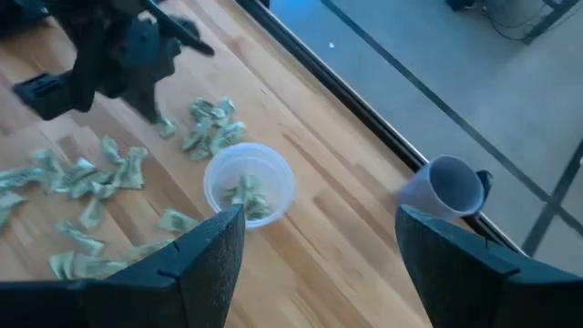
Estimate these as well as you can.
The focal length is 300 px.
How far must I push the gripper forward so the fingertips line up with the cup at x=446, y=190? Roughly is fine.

~0.32 m.

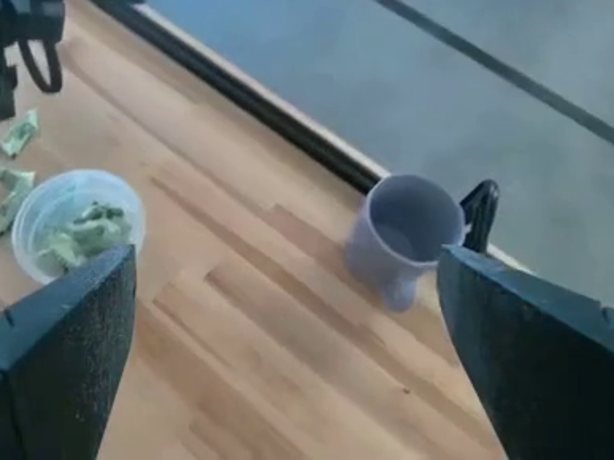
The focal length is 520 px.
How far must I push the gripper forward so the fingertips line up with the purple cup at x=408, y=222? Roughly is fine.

~0.35 m.

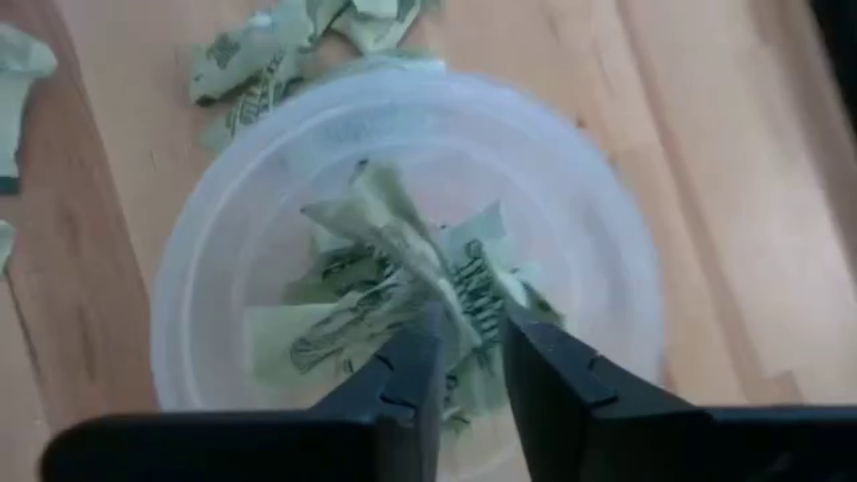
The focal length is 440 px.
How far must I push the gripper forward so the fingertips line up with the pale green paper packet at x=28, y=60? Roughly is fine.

~0.08 m.

